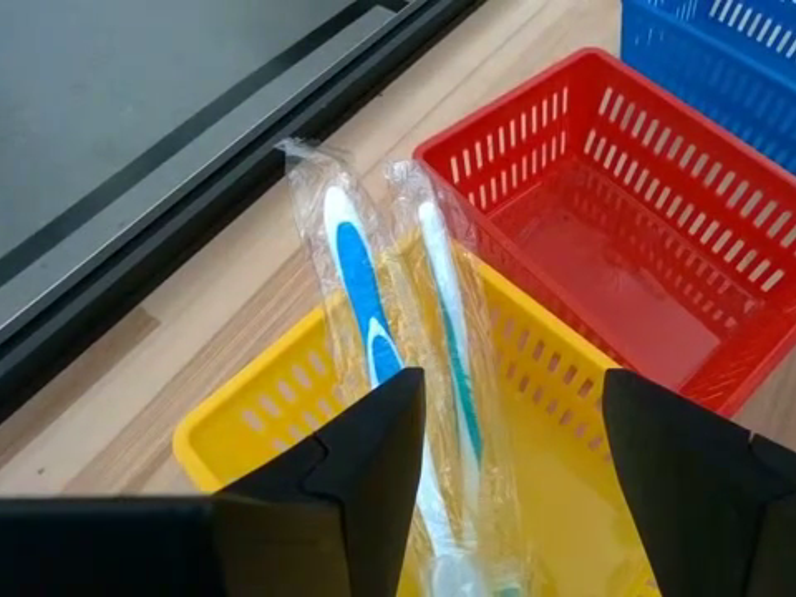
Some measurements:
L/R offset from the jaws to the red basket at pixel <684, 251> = Right: 10 cm
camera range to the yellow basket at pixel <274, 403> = 19 cm
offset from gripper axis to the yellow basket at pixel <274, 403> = Left: 8 cm and down: 4 cm
